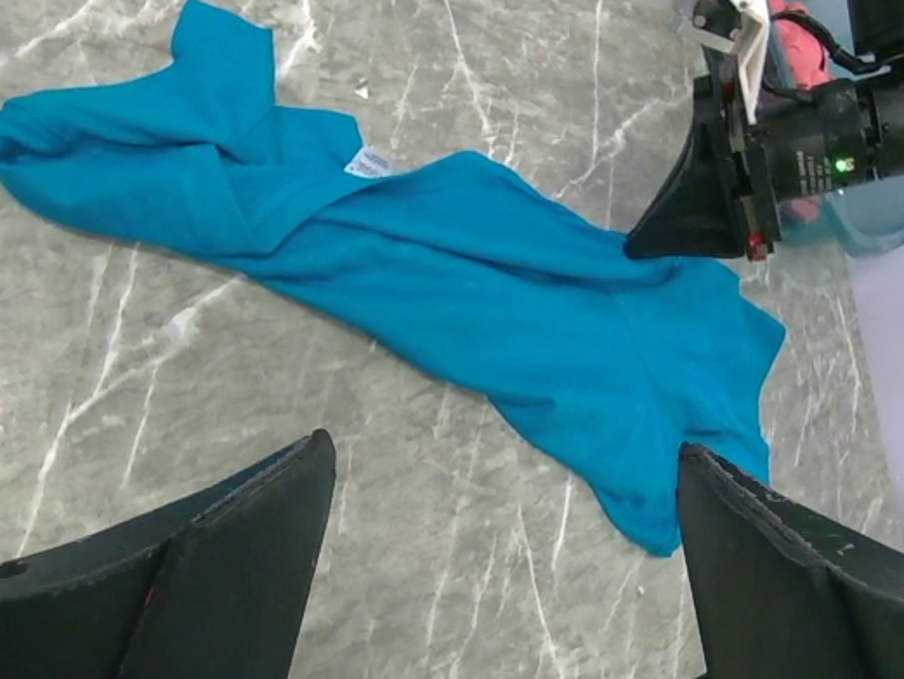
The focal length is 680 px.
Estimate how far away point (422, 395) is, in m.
0.405
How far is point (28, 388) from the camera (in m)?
0.286
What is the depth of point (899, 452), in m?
0.775
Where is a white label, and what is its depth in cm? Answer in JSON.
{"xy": [368, 165], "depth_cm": 40.9}
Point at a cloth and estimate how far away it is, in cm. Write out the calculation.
Position in the image: (615, 360)
Edge pixels: (104, 87), (767, 452)
Size in the image = √((767 − 104)² + (452 − 87)²) = 757 px
Physical size ≈ 52.7 cm
Distance = focal length × physical size ÷ size in the image = 680 × 52.7 ÷ 757 = 47.3 cm
